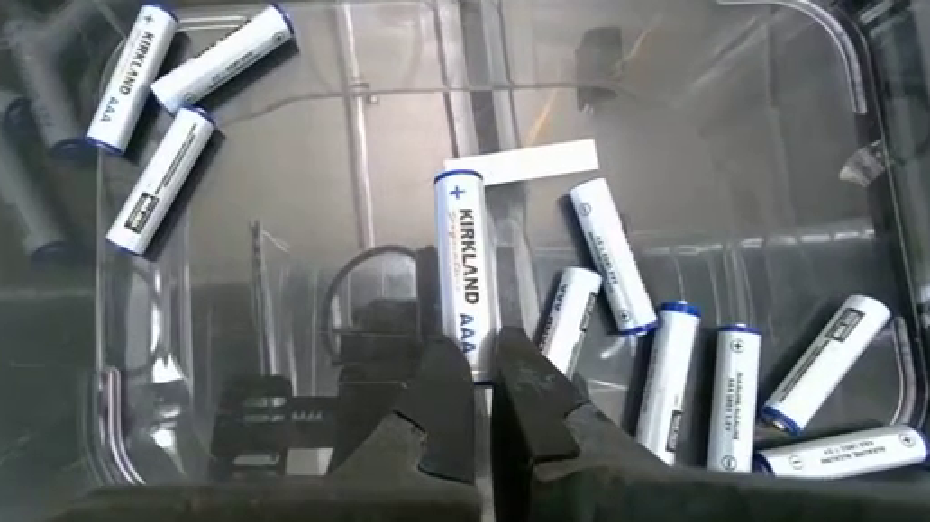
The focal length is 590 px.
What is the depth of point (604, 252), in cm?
15.6
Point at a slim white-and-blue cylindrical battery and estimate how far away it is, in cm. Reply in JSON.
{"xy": [152, 31], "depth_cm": 16.1}
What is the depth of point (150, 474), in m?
0.151
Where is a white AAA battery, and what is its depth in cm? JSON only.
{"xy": [256, 38], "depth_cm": 16.1}
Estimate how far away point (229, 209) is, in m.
0.163
